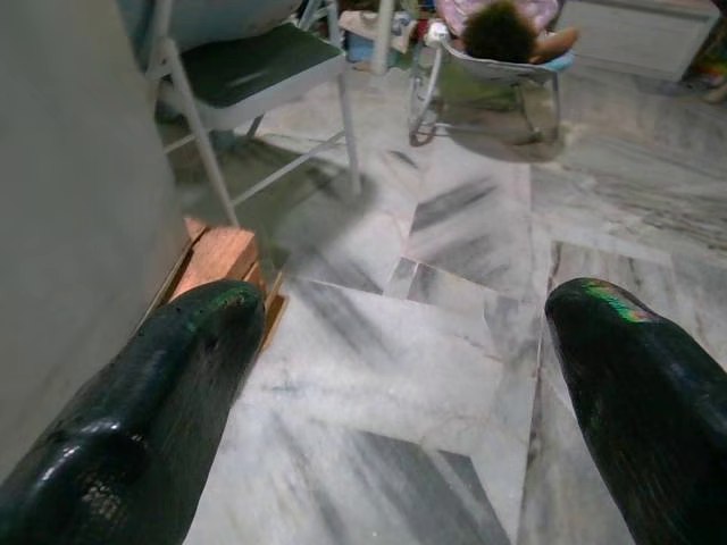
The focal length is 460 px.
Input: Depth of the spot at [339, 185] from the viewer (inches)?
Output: 51.4
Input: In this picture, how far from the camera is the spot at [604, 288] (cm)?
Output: 8.9
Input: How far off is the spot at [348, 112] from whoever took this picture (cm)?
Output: 113.0
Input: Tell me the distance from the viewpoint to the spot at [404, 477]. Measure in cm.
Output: 79.2
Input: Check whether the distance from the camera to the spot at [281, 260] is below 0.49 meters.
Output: nope
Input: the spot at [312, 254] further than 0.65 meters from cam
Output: yep
